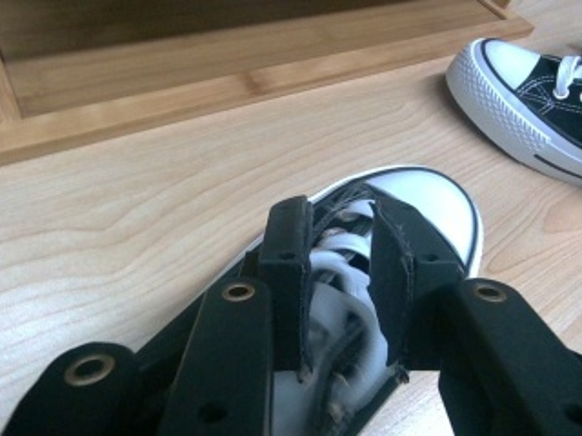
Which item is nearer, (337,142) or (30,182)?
(30,182)

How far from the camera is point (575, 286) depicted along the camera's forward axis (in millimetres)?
221

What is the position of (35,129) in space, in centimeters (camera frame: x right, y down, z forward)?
(-13.7, -4.7, 21.5)

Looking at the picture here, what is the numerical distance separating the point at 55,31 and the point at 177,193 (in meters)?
0.158

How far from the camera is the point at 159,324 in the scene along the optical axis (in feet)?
0.576

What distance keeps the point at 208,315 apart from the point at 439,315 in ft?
0.144

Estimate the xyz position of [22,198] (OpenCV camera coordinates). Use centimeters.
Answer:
(-13.4, -1.0, 20.1)

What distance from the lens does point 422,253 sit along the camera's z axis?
80 millimetres

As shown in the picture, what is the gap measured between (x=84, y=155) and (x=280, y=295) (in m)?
0.189

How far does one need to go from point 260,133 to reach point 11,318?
0.161 metres

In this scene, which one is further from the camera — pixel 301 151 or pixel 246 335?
pixel 301 151

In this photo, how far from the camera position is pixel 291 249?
82mm

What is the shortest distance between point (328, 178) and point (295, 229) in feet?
0.502

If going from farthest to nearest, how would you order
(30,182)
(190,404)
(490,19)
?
(490,19), (30,182), (190,404)

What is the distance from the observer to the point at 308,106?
10.80 inches

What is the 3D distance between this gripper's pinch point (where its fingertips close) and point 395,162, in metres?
0.159

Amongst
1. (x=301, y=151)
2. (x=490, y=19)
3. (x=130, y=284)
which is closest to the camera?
(x=130, y=284)

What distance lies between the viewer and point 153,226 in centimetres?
20.3

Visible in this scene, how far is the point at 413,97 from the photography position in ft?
0.982

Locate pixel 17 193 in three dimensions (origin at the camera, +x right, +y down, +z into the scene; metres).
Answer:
(-0.138, -0.012, 0.202)

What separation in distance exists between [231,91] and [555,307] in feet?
0.755

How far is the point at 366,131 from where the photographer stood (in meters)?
0.268

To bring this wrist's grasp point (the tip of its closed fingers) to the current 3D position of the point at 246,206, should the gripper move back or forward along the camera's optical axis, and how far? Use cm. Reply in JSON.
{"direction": "forward", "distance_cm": 10.5}

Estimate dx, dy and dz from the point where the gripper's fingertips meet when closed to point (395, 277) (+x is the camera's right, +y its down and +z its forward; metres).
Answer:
(0.009, 0.005, -0.028)

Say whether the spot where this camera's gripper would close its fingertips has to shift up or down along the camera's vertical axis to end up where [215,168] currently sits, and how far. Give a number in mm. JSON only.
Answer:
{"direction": "up", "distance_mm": 37}

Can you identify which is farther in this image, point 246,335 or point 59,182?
point 59,182

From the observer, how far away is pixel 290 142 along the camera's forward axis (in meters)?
0.251
